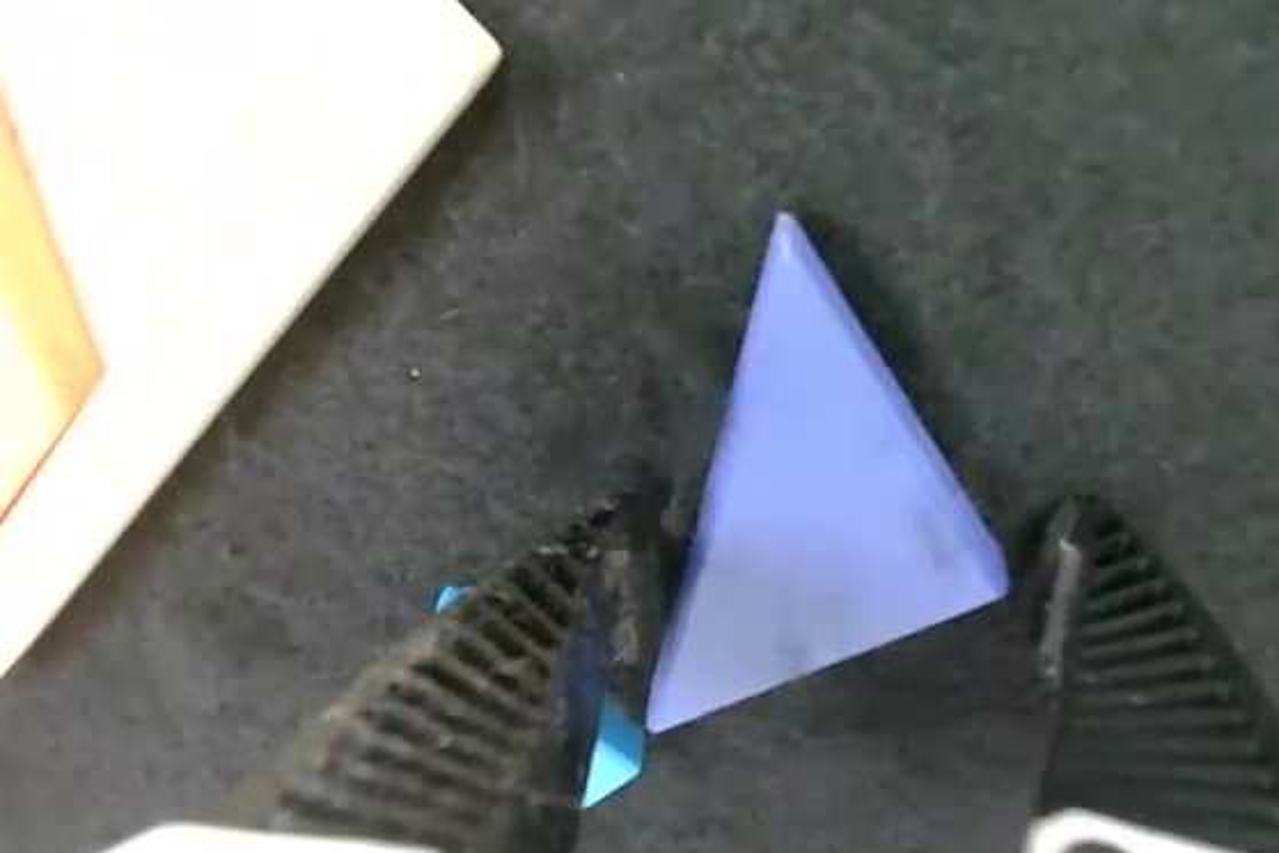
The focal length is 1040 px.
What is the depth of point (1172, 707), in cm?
9.0
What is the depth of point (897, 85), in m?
0.097
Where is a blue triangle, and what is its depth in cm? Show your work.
Pixel: (842, 542)
Edge pixels: (711, 471), (997, 547)
Span in pixels = √((997 − 711)² + (547 − 471)²) = 296 px
Physical span ≈ 3.3 cm
Depth = focal length × physical span ÷ span in pixels = 1040 × 3.3 ÷ 296 = 11.6 cm
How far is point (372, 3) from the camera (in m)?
0.096
